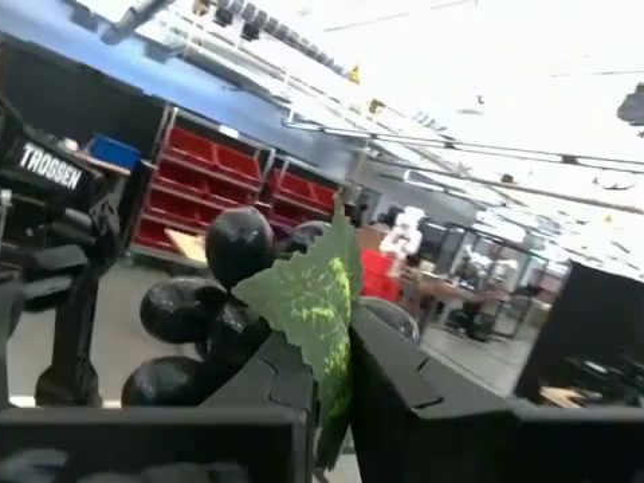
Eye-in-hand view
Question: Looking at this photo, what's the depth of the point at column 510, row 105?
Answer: 465.0 cm, roughly.

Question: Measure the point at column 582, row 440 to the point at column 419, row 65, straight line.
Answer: My estimate is 492.4 cm.

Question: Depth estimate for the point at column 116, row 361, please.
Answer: 244.8 cm from the camera.

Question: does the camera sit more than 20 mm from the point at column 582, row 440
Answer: yes

